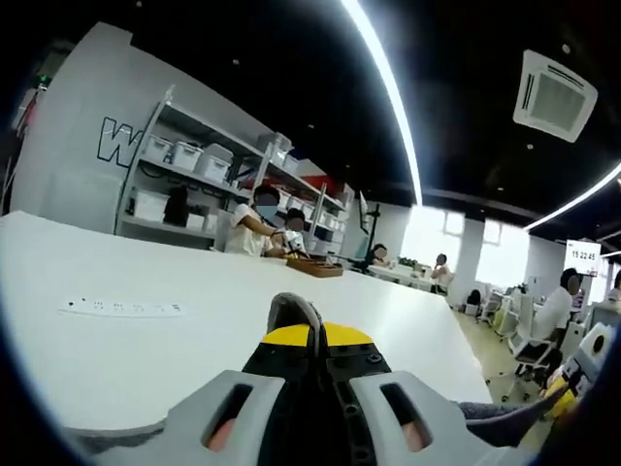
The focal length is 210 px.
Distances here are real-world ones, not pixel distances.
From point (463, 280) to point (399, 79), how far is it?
455.8 cm

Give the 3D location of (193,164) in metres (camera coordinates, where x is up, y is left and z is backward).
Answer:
(0.675, 1.178, -1.677)

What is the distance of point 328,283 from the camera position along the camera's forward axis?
1091 mm

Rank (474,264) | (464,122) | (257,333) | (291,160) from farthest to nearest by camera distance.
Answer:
(474,264) > (291,160) > (464,122) > (257,333)

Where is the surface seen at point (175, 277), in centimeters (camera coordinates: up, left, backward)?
(-12.9, 41.6, -50.4)

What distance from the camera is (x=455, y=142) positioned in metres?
2.401

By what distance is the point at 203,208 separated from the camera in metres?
2.300

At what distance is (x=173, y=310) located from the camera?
0.330 m

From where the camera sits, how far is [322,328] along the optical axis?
10.1 centimetres

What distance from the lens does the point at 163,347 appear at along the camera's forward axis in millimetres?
212

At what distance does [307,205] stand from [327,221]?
0.699 m

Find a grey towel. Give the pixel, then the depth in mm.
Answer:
(295, 313), 127 mm

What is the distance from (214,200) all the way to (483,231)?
5.821 meters

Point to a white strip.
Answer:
[121, 308]

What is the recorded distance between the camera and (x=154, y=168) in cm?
147.1

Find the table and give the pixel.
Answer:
(146,349)

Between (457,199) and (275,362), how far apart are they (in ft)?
18.032

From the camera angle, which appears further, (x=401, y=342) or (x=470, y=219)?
(x=470, y=219)

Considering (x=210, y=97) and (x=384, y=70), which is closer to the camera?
(x=384, y=70)

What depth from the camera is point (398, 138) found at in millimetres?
2827
